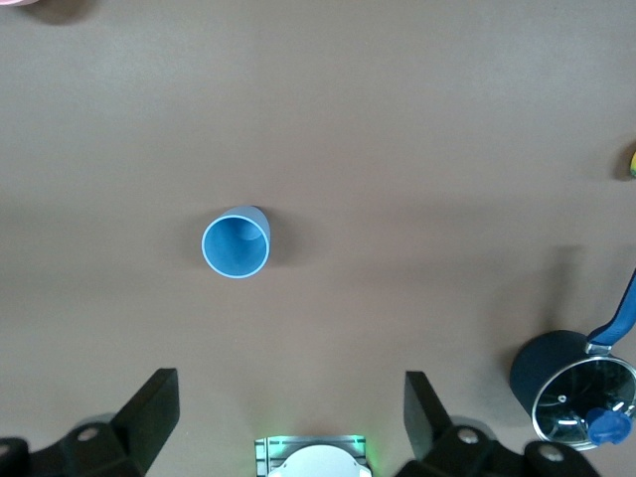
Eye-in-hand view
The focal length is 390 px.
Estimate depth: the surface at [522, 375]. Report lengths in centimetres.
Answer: About 61.1 centimetres.
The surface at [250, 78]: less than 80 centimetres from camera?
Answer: Yes.
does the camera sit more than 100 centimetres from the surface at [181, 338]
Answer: No.
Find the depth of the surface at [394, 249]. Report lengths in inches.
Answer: About 22.5 inches.
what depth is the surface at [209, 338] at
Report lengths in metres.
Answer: About 0.606 metres.
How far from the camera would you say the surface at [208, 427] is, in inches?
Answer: About 26.0 inches.
